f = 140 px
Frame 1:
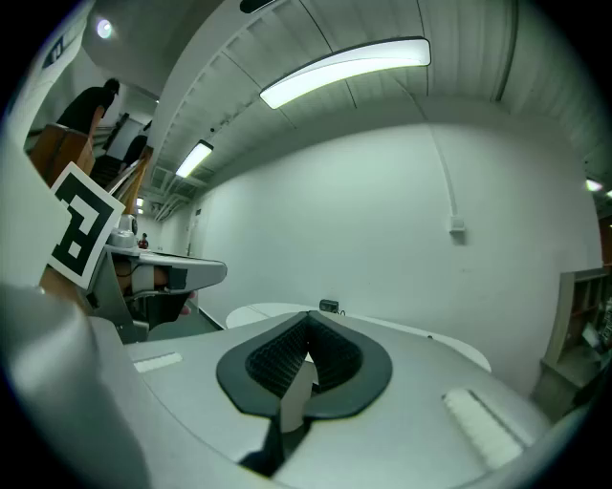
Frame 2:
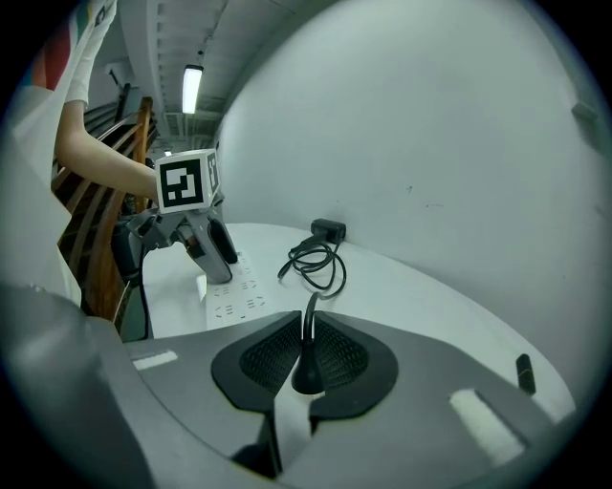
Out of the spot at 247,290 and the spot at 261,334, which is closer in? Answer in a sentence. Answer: The spot at 261,334 sits closer.
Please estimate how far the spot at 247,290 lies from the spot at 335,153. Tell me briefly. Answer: Straight line: 0.530m.
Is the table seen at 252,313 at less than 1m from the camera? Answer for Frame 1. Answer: yes
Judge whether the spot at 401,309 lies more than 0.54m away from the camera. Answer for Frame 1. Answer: yes
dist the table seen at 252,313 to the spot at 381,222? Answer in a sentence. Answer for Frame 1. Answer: The distance is about 0.939m.
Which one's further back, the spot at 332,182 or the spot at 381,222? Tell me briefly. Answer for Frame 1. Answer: Probably the spot at 332,182.
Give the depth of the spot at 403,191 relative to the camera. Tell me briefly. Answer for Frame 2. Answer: Roughly 0.345m.
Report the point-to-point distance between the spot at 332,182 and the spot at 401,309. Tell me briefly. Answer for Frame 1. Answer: Looks like 0.992m.
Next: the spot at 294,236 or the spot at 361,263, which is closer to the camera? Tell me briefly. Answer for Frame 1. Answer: Should be the spot at 361,263.
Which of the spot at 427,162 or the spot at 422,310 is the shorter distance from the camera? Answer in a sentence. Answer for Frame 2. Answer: The spot at 422,310 is closer.
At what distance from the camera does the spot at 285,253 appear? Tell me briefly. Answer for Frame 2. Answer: 0.388m from the camera.
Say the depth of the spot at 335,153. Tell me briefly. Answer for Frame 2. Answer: Approximately 0.484m.
